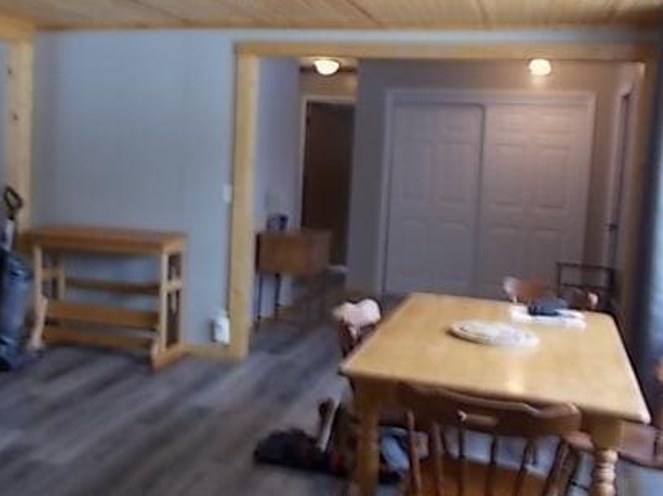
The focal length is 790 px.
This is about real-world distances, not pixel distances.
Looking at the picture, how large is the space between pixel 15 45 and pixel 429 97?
3.88m

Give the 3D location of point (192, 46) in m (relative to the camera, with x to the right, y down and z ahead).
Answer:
(-0.93, -1.35, 5.21)

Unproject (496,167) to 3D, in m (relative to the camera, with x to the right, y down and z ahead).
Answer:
(1.52, -0.75, 7.48)

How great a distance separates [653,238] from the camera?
409cm

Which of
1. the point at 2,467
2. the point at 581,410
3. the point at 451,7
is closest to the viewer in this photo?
the point at 581,410

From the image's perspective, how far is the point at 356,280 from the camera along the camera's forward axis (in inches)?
310

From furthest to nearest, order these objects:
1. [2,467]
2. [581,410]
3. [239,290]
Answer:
1. [239,290]
2. [2,467]
3. [581,410]

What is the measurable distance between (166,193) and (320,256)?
155 cm

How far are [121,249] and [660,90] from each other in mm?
3178

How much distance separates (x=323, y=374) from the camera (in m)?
5.14

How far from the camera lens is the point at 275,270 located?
6.19m

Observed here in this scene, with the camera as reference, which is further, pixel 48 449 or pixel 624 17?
pixel 624 17

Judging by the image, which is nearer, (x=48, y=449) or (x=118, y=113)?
(x=48, y=449)

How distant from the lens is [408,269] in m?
7.78

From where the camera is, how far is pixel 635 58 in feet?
15.1

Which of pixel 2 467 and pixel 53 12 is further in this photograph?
pixel 53 12

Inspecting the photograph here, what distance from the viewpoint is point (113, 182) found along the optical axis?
5.45 meters

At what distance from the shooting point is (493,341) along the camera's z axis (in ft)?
9.32

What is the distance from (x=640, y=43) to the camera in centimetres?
459

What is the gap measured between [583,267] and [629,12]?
2622 mm

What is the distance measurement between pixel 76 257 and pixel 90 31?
159 cm

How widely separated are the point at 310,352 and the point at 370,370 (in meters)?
3.29

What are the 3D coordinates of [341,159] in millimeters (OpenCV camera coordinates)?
(113, -1070, 9593)
